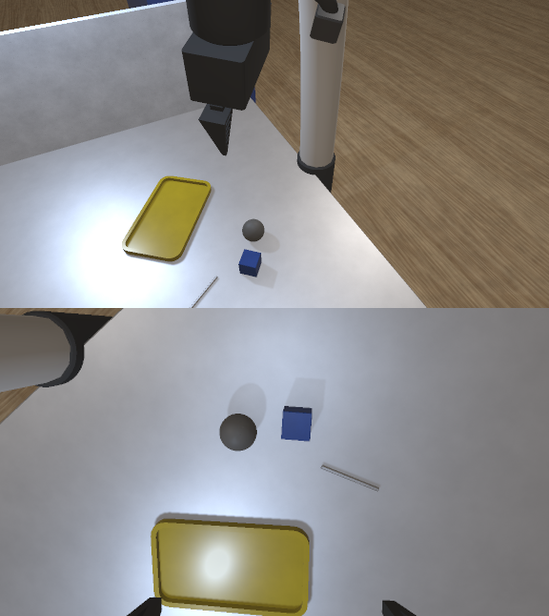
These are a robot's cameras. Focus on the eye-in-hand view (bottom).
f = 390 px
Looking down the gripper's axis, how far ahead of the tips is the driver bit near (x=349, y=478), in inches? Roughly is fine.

roughly 12 in

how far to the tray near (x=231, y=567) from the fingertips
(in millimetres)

roughly 382 mm

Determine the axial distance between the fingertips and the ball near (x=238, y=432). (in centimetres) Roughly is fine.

roughly 28 cm

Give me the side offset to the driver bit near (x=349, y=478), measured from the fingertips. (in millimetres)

108 mm to the right

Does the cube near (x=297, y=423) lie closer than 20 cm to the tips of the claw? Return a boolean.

false

